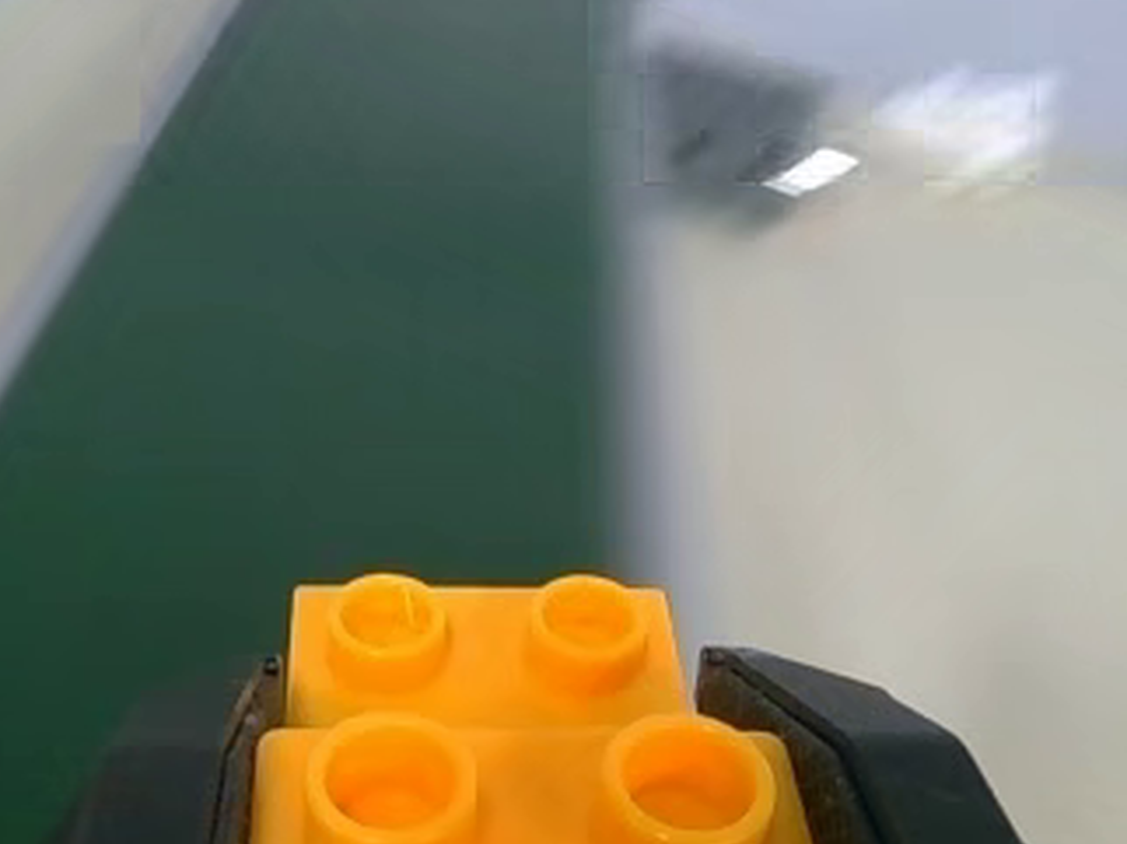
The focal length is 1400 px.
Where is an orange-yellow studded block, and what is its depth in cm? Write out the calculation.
Pixel: (579, 649)
Edge pixels: (292, 651), (673, 651)
Apparent size = 673 - 292 = 381 px
Real size ~ 2.7 cm
Distance = focal length * real size / apparent size = 1400 * 2.7 / 381 = 9.9 cm
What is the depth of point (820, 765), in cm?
8.1
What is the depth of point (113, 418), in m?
0.18
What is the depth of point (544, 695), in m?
0.10
